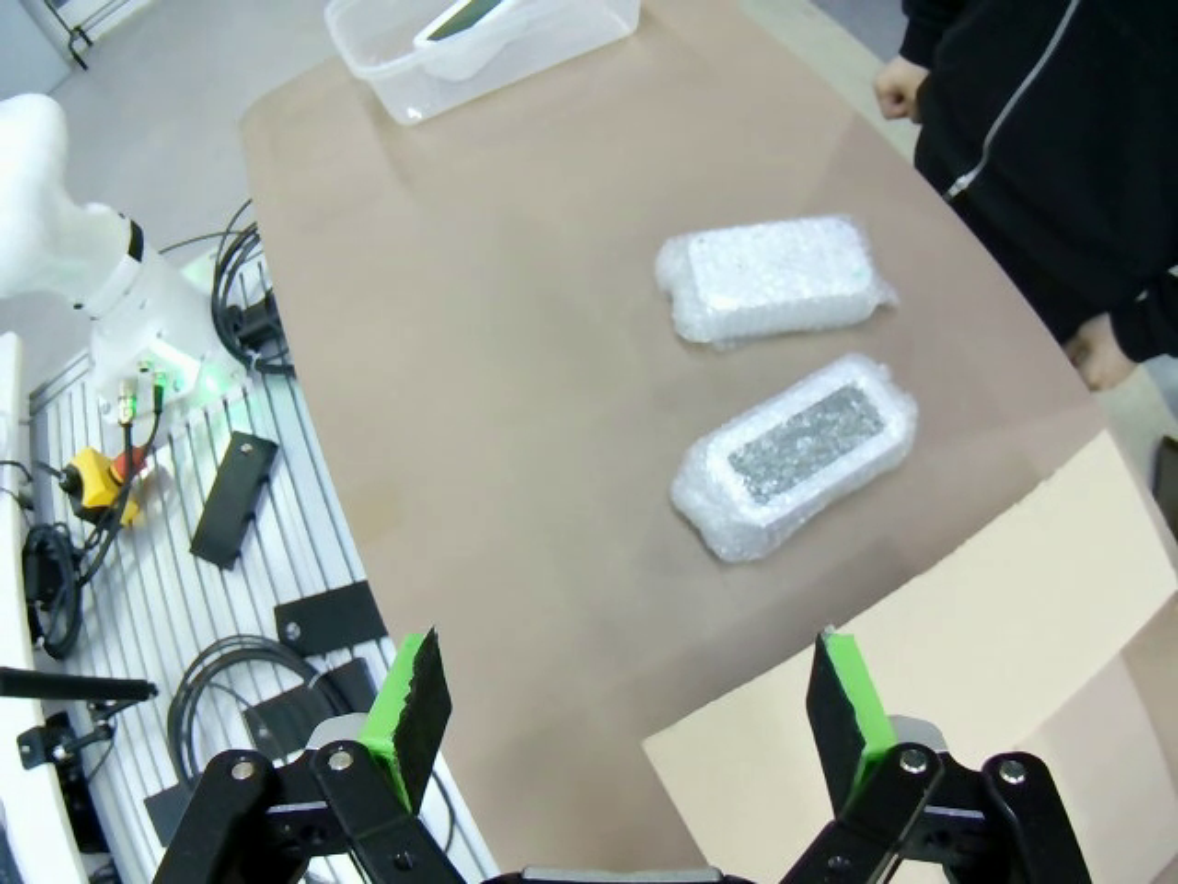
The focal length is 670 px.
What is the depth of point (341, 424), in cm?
52.4
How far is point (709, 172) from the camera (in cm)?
56.7
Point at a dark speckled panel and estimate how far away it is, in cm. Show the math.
Location: (801, 452)
Opposite edges: (791, 417), (822, 468)
Size in pixels = √((822 − 791)² + (468 − 417)²) = 60 px
Real size ≈ 3.9 cm
Depth = focal length × real size ÷ size in pixels = 670 × 3.9 ÷ 60 = 43.5 cm
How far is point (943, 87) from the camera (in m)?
0.537
